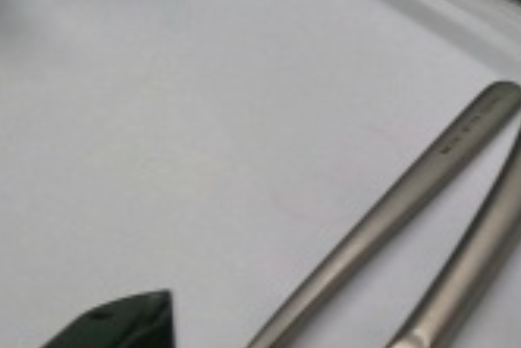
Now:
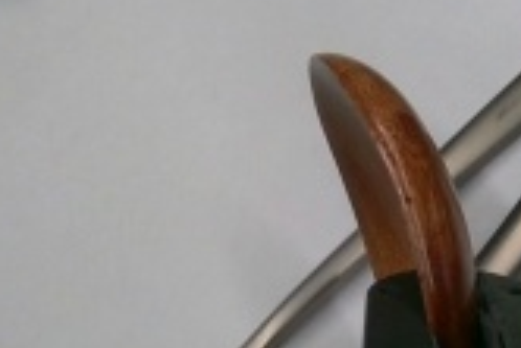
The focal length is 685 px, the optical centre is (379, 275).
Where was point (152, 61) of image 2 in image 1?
[106, 132]
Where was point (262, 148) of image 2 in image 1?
[224, 198]
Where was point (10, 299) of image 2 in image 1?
out of view
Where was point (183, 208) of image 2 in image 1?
[150, 257]
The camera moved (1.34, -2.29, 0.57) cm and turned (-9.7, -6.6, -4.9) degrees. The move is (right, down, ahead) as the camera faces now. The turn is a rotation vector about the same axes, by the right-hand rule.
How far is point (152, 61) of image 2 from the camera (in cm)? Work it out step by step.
In image 1: (106, 132)
Lens distortion: small
Corrected for the turn = (106, 132) rotated by (9.7, 6.6, 4.9) degrees = (200, -7)
Disparity in y = -7 - 61 = -68 px
Pixels from centre = -7 - 275 = -282 px
Depth = (focal length * move down - pixels from centre * move ahead) / disparity = (685 * (-2.29) - (-282) * 0.57) / (-68) = (-1568.65 - (-160.74)) / (-68) = -1407.91 / (-68) = 20.7 cm
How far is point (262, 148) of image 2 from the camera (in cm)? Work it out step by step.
In image 1: (224, 198)
Lens distortion: small
Corrected for the turn = (224, 198) rotated by (9.7, 6.6, 4.9) degrees = (314, 70)
Disparity in y = 70 - 148 = -78 px
Pixels from centre = 70 - 275 = -205 px
Depth = (focal length * move down - pixels from centre * move ahead) / disparity = (685 * (-2.29) - (-205) * 0.57) / (-78) = (-1568.65 - (-116.85)) / (-78) = -1451.8 / (-78) = 18.6 cm
